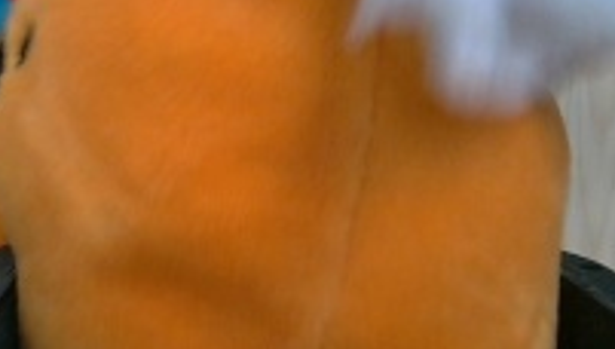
straight-line distance pixel x=255, y=194 to the orange plush toy at pixel x=240, y=270 ... 1.3 centimetres
pixel x=536, y=108 ↔ pixel x=10, y=123 distance ... 5.8 centimetres
sensor-to-orange plush toy at pixel x=240, y=270 distance ... 6.4 centimetres
measured distance pixel x=96, y=221 to pixel x=13, y=341 ... 2.0 centimetres
distance from camera to pixel x=13, y=341 ... 7.1 centimetres
pixel x=536, y=108 range from camera ... 7.3 centimetres
pixel x=200, y=298 depth value ... 6.4 centimetres
